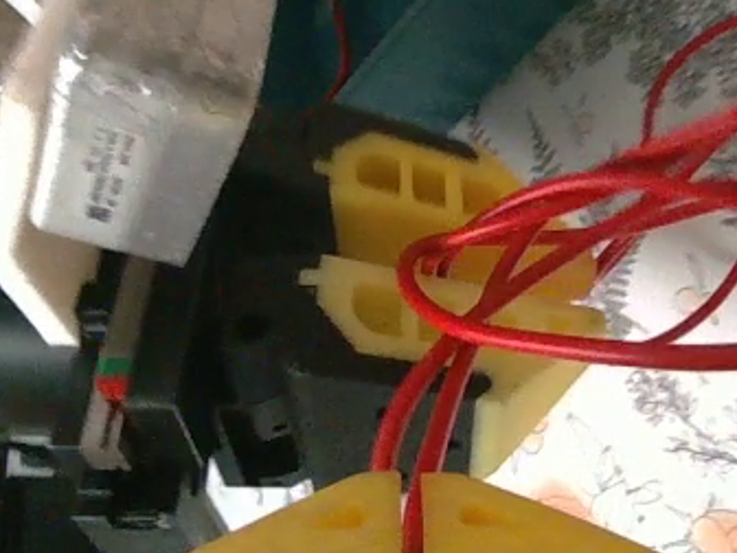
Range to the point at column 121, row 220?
It's about 0.132 meters away.
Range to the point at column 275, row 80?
It's about 0.379 meters away.
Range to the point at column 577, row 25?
It's about 0.294 meters away.
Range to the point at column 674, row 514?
It's about 0.243 meters away.
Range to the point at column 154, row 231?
It's about 0.136 meters away.
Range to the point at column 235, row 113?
It's about 0.113 meters away.
